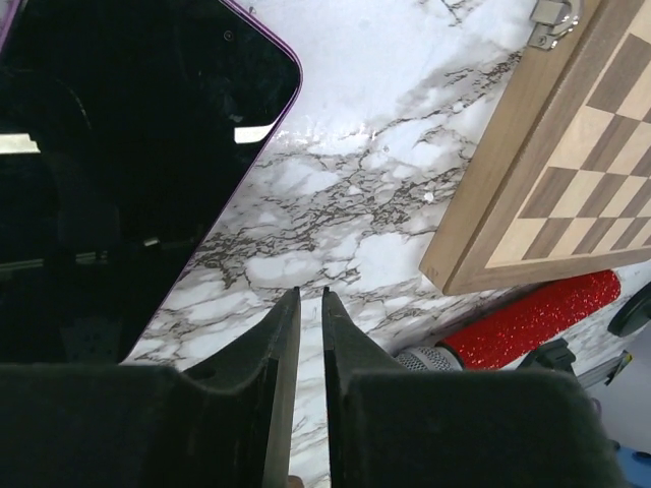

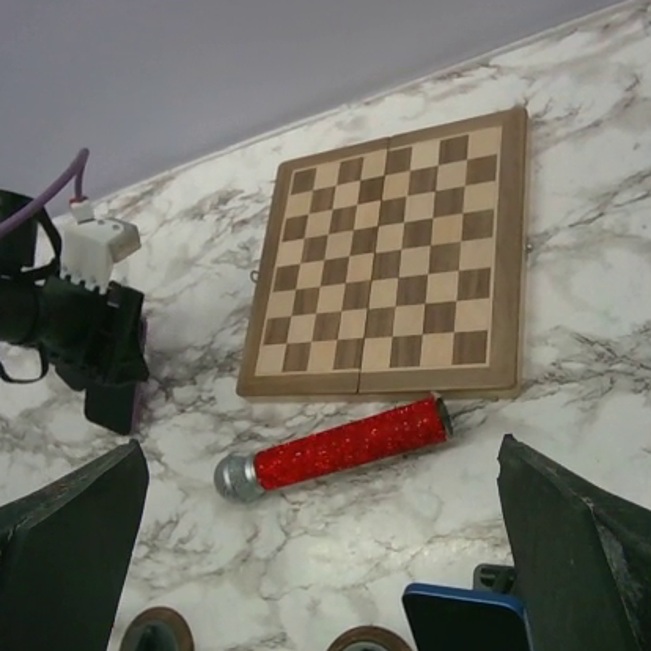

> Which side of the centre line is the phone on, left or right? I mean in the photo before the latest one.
Left
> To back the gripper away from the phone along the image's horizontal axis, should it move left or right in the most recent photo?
Left
